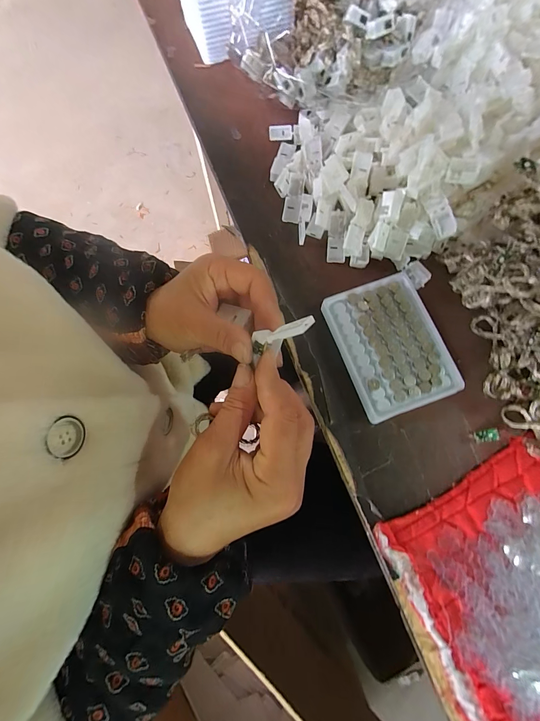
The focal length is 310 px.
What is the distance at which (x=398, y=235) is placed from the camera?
0.328 meters

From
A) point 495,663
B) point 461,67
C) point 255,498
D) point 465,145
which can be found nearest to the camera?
point 255,498

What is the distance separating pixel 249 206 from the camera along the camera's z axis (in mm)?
369

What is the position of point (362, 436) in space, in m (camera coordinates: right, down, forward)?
(0.089, 0.073, 0.302)

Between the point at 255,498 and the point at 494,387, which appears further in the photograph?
the point at 494,387

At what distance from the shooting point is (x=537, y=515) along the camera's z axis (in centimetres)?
27.3

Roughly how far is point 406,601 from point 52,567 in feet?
0.891

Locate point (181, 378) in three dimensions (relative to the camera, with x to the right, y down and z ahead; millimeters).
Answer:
(-111, 23, 393)

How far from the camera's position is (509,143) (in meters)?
0.291

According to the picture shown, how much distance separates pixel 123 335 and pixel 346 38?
39.1 cm

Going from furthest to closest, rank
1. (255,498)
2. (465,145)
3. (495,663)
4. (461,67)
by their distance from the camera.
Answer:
1. (461,67)
2. (465,145)
3. (495,663)
4. (255,498)

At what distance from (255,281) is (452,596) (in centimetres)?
30.8

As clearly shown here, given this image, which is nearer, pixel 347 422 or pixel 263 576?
pixel 347 422

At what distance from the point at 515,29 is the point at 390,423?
1.427 ft

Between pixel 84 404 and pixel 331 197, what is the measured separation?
315 mm

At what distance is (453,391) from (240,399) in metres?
0.220

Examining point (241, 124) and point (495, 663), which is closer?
point (495, 663)

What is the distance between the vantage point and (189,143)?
130.7 cm

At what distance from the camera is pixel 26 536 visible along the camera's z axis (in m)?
0.147

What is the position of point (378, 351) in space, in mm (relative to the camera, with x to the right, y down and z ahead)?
(107, -9, 307)

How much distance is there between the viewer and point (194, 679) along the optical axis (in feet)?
2.331

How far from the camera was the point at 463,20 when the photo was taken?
1.108 ft

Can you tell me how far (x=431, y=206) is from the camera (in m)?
0.307
